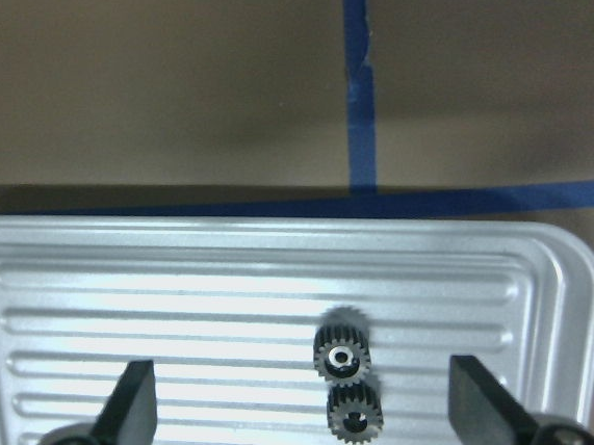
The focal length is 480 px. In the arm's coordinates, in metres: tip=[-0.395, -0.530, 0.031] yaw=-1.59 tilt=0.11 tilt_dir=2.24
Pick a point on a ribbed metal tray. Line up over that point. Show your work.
Ribbed metal tray: at (43, 304)
Going straight down, the gripper lands at: (301, 330)
Gap right in the image ~ -0.107 m
Gap up in the image ~ 0.009 m
Image right, in the arm's axes = (cos(yaw), sin(yaw)) = (cos(-1.59), sin(-1.59)) = (-0.019, -1.000)
Image up, in the arm's axes = (-sin(yaw), cos(yaw)) = (1.000, -0.019)
Move = gap right * image right + gap up * image up = -0.107 * (-0.019, -1.000) + 0.009 * (1.000, -0.019) = (0.011, 0.107) m
Goal = tip + move = (-0.395, -0.530) + (0.011, 0.107) = (-0.384, -0.423) m
Distance to move = sqrt(0.011**2 + 0.107**2) = 0.108 m
Lined up before moving (within 0.02 m)? 0.108 >= 0.02, so no
